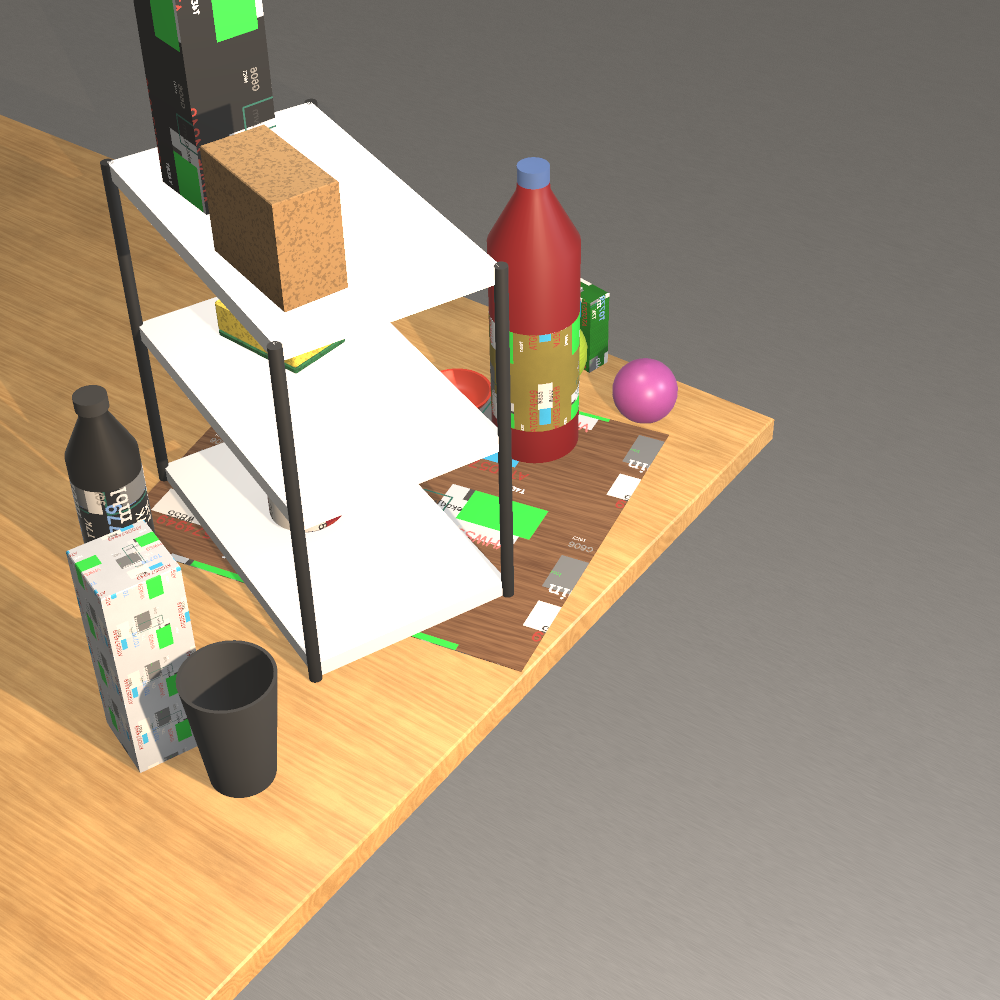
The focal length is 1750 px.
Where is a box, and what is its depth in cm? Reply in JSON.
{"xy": [275, 217], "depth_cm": 127.7}
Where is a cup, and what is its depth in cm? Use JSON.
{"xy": [238, 732], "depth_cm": 136.4}
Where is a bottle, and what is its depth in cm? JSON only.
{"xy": [539, 316], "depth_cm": 163.4}
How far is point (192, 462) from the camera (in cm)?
173.3
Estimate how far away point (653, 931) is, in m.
2.177
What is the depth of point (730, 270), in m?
3.316
